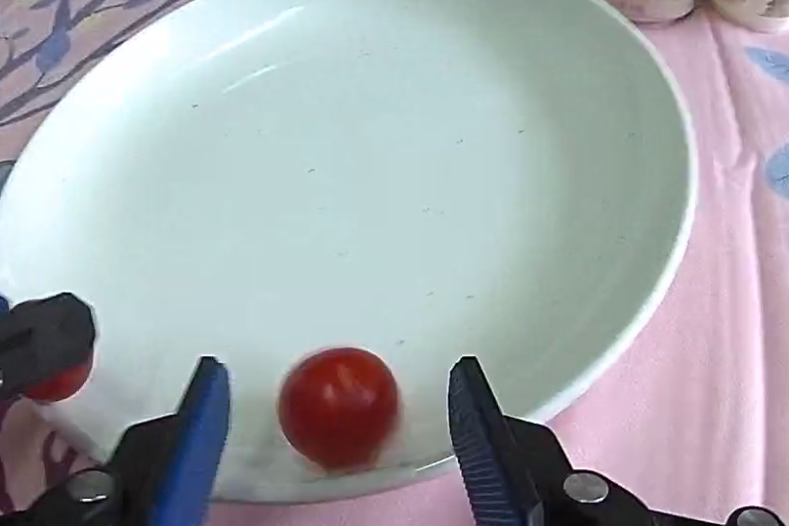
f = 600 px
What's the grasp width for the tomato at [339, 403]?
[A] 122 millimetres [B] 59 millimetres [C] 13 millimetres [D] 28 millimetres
D

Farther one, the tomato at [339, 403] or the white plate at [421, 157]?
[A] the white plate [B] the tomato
A

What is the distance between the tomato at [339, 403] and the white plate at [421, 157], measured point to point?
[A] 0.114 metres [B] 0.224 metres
A

